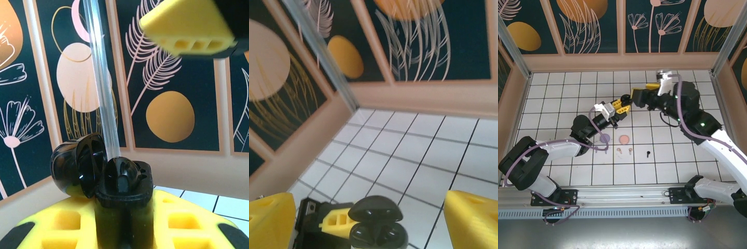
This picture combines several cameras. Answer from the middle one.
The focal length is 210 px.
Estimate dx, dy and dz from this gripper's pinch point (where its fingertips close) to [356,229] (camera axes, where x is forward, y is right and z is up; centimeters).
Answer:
(7.9, -1.2, -5.4)

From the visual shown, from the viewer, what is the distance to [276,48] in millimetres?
702

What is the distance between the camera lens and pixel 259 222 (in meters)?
0.063

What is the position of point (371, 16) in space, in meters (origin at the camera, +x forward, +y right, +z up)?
(0.609, -0.006, 0.321)

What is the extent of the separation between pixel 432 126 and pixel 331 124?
0.449 meters

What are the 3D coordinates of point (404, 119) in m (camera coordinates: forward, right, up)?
(0.751, 0.113, 0.020)

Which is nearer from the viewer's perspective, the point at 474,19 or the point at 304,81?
the point at 474,19

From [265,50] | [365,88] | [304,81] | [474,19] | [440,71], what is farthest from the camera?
[365,88]

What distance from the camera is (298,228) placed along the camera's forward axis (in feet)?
0.681

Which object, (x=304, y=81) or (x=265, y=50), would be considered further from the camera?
(x=304, y=81)

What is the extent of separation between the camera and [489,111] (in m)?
0.614

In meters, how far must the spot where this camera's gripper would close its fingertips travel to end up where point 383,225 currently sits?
0.091

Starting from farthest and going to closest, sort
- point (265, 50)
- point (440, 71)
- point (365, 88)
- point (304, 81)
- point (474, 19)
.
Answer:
point (365, 88)
point (304, 81)
point (265, 50)
point (440, 71)
point (474, 19)

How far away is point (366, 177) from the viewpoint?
0.619 metres

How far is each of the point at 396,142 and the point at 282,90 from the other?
0.451 metres

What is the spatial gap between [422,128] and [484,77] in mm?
230

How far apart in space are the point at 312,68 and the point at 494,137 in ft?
2.217

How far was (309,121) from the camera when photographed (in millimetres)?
831

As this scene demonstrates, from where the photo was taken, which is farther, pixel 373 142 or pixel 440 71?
pixel 373 142

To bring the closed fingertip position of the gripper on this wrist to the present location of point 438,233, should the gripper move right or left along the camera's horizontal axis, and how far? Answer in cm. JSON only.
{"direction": "right", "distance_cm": 13.9}

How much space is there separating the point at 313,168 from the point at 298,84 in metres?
0.325

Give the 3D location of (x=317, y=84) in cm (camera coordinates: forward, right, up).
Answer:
(84.1, -23.4, 16.4)

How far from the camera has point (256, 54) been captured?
659mm

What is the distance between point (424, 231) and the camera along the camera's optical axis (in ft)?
1.455

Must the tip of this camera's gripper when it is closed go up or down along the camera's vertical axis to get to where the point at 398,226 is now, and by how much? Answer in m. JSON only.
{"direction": "down", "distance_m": 0.047}

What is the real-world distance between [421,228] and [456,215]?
424mm

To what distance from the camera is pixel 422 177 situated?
547 mm
